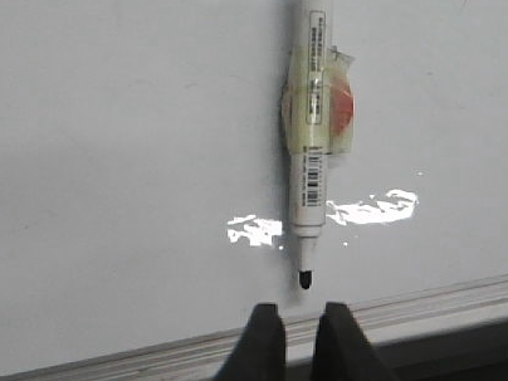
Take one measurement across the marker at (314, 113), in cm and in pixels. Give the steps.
Physical size ≈ 1.7 cm
Opposite edges: (287, 113), (330, 114)
Apparent size = √((330 − 287)² + (114 − 113)²) = 43 px
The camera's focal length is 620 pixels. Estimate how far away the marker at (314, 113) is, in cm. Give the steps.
Depth = focal length × physical size ÷ apparent size = 620 × 1.7 ÷ 43 = 24.5 cm
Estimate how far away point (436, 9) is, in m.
0.277
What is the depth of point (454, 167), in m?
0.276
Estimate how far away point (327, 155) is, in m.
0.249
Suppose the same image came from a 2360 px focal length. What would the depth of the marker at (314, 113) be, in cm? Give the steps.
Depth = focal length × physical size ÷ apparent size = 2360 × 1.7 ÷ 43 = 93.3 cm
